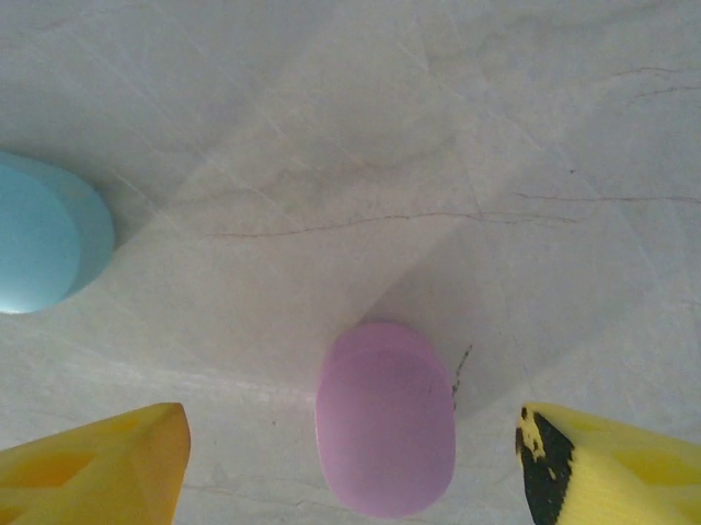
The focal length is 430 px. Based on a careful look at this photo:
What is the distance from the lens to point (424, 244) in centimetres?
13.4

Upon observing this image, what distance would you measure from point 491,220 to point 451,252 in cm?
1.5

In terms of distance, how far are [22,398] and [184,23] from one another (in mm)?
137

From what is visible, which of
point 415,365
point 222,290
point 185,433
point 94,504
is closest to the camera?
point 94,504

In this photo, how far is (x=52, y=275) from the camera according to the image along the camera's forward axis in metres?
0.11

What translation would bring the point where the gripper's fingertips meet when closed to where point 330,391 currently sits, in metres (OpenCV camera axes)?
(-0.006, 0.001, 0.029)

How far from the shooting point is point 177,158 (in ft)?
0.42

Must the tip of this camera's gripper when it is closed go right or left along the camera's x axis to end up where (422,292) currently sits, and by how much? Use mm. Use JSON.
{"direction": "right", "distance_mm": 23}

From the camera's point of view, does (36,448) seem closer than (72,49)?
Yes

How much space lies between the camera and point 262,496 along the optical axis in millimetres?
160

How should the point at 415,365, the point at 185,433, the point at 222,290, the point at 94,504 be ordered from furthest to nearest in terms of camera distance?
the point at 222,290 → the point at 415,365 → the point at 185,433 → the point at 94,504

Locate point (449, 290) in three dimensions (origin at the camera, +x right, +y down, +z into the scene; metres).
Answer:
(0.033, 0.008, 0.138)

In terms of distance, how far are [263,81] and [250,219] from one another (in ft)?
0.13

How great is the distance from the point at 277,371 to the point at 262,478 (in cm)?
4.5

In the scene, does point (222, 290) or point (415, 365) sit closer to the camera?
point (415, 365)

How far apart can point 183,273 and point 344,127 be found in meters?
0.07

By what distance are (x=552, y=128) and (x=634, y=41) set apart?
0.101ft

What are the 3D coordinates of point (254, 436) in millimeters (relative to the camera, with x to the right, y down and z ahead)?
(-32, 62, 153)

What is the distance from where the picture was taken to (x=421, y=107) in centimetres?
12.4

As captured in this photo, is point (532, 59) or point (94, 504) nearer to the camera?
point (94, 504)

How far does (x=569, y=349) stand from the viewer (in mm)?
144

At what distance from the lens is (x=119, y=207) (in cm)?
13.2

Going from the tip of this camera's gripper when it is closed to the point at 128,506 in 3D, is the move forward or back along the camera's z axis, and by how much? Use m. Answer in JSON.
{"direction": "back", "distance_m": 0.022}

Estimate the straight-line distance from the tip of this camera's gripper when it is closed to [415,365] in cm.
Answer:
3.2

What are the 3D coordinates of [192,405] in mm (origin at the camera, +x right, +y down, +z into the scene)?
(-54, 49, 150)

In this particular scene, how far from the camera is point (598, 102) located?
0.404ft

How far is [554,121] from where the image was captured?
0.12 metres
